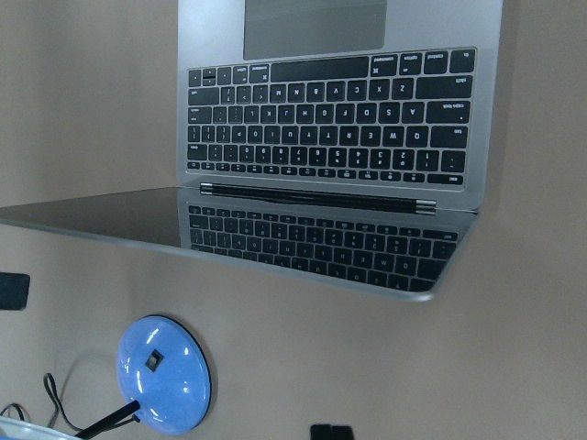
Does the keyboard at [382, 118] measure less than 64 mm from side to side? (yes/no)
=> No.
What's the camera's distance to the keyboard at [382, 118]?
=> 347 mm.
